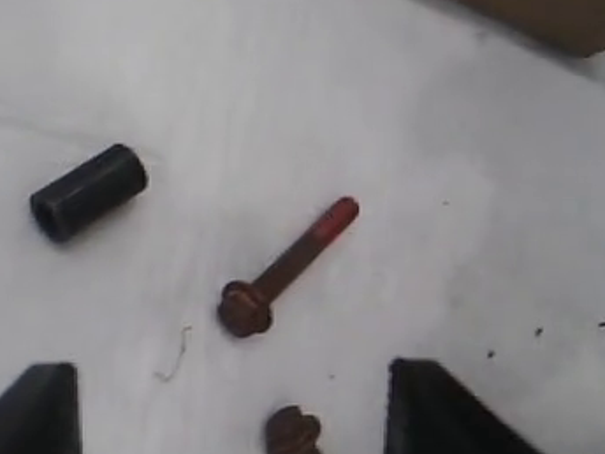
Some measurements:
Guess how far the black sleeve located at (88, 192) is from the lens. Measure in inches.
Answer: 10.3 inches.
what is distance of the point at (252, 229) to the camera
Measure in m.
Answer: 0.311 meters.
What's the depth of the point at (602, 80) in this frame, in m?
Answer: 0.448 meters.
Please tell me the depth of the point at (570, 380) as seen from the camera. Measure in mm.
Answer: 393 millimeters.
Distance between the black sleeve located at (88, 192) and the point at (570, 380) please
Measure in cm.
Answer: 23.6 centimeters.
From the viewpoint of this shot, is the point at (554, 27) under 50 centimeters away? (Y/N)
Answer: Y.
